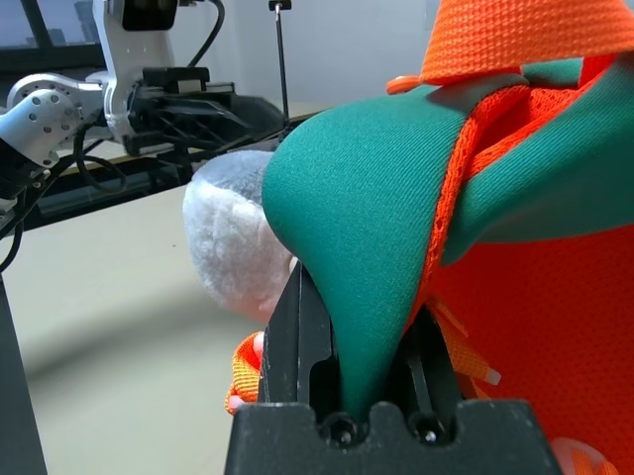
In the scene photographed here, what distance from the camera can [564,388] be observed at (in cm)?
13.7

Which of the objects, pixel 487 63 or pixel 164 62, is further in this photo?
pixel 164 62

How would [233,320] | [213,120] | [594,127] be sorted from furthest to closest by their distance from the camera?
[233,320] > [213,120] > [594,127]

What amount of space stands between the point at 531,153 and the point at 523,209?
11mm

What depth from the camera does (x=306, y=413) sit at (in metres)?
0.06

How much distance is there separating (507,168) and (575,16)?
28 millimetres

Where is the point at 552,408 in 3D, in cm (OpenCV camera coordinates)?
(8.7, 6.2, 13.9)

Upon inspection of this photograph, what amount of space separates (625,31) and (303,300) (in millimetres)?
79

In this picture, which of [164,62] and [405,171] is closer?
[405,171]

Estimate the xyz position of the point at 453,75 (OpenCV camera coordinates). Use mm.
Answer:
(30, -33, 80)

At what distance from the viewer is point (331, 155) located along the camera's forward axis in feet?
0.27

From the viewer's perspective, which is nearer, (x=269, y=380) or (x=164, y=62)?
(x=269, y=380)

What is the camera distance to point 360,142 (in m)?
0.08

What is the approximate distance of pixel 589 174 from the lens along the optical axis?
7.0 centimetres

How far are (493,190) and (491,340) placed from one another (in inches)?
3.72

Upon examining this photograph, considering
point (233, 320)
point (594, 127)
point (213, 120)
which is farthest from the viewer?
point (233, 320)

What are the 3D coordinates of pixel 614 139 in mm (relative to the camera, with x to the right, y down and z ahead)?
(53, -17, 66)

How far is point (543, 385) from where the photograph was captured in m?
0.14

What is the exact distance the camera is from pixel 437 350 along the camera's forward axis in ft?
0.26

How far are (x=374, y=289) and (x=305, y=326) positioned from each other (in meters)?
0.02

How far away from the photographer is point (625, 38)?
6.6cm

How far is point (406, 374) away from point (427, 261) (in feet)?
0.08

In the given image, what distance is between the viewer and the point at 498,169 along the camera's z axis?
2.80 inches
